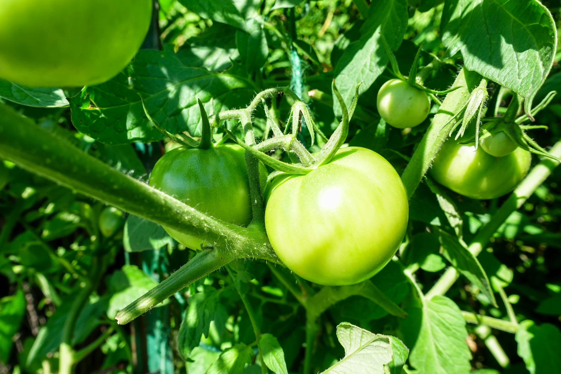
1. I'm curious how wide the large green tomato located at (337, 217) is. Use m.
Maybe 0.064 metres.
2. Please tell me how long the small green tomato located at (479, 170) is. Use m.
It measures roughly 0.058 metres.
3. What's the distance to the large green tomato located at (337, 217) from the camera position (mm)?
Roughly 213 millimetres.
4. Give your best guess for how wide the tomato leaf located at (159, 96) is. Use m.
Close to 0.058 metres.
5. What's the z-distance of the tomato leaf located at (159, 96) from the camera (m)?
0.324 metres, roughly.
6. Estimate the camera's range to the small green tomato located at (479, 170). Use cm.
Estimated at 29.2 centimetres.
